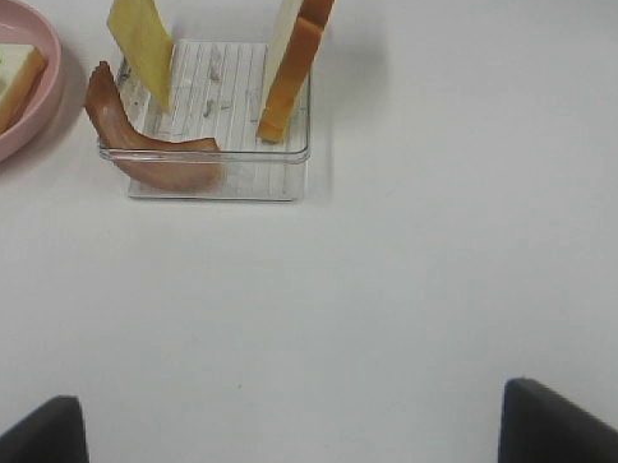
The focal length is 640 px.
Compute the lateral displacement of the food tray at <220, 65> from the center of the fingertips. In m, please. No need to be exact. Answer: Something like 0.04 m to the left.
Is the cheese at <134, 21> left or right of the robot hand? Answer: From what I can see, left.
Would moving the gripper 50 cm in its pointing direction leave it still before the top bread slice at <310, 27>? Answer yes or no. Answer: No
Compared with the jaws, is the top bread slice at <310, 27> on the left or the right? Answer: Right, that's it.
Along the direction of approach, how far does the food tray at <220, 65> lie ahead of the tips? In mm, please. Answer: Looks like 435 mm.
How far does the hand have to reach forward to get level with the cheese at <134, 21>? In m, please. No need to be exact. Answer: About 0.39 m, forward only.
